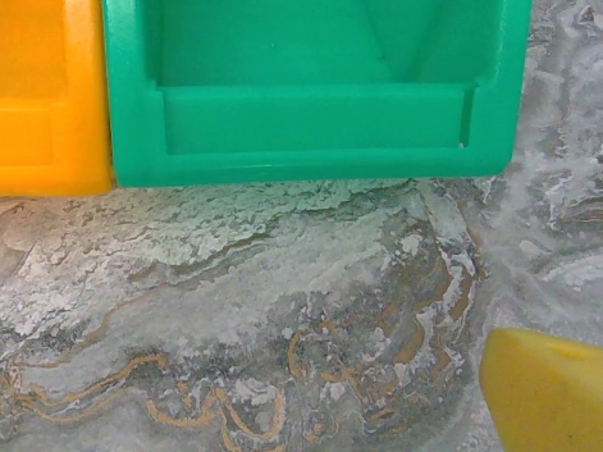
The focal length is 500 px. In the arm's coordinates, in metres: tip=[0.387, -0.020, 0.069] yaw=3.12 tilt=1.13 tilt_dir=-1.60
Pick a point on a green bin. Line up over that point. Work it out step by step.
Green bin: pixel (306, 28)
Spot straight below the gripper: (232, 424)
Gap right in the picture ≈ 0.035 m
Gap up in the picture ≈ 0.167 m
Picture right, in the arm's axes = (cos(yaw), sin(yaw)) = (cos(3.12), sin(3.12)) = (-1.000, 0.022)
Picture up, in the arm's axes = (-sin(yaw), cos(yaw)) = (-0.022, -1.000)
Move = gap right × picture right + gap up × picture up = 0.035 × (-1.000, 0.022) + 0.167 × (-0.022, -1.000) = (-0.039, -0.166) m
Target = tip + move = (0.387, -0.020) + (-0.039, -0.166) = (0.348, -0.186) m
Distance to move = √((-0.039)² + (-0.166)²) = 0.171 m
Lined up already (within 0.02 m)? 0.171 ≥ 0.02, so no
